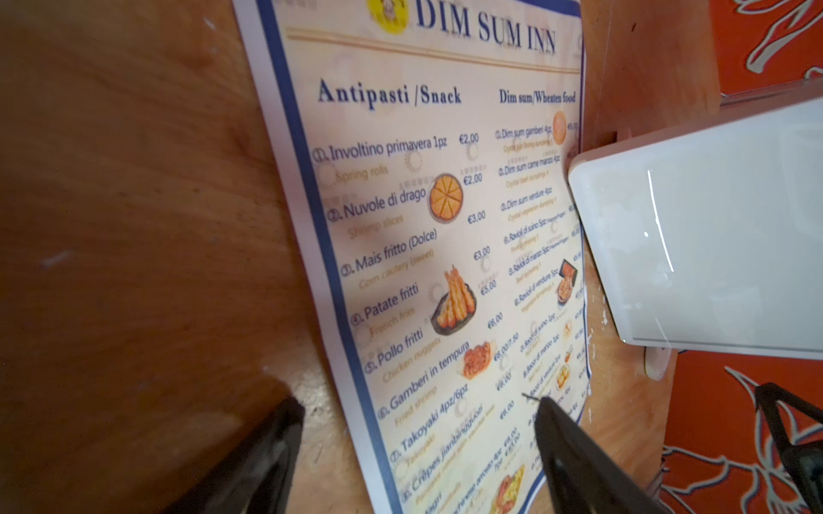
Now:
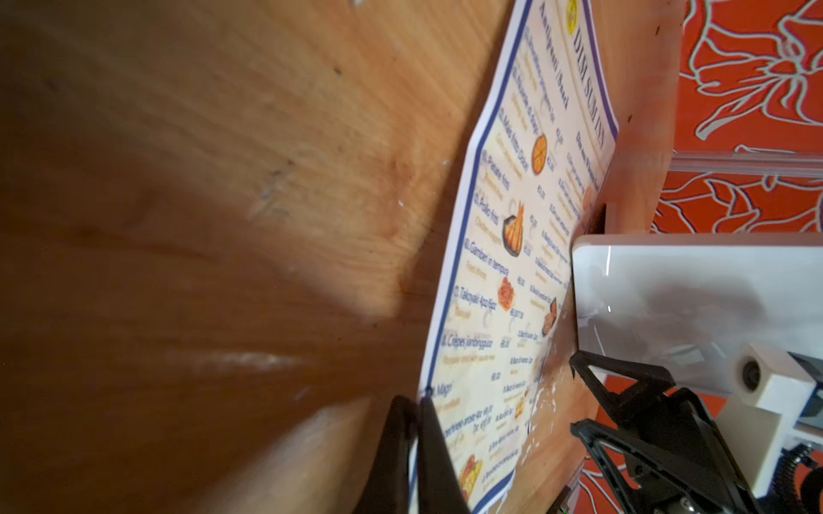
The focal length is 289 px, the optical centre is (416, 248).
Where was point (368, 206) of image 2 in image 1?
[136, 6]
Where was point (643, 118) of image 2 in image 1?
[658, 36]
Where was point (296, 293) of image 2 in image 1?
[5, 99]
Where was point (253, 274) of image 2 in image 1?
out of view
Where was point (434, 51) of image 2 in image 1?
out of view
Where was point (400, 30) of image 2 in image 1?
out of view
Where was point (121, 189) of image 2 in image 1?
out of view
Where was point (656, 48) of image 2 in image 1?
out of view
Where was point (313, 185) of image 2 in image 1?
out of view
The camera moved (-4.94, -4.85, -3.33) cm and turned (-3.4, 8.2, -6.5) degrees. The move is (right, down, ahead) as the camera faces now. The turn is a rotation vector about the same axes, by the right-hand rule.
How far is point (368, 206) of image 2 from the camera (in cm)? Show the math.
In image 1: (136, 6)
Lens distortion: small, but non-square pixels can throw off triangulation
Depth by eye ≈ 8.4 cm
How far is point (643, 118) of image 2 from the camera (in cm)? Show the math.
In image 1: (658, 36)
Lens distortion: small, but non-square pixels can throw off triangulation
Depth by eye ≈ 35.5 cm
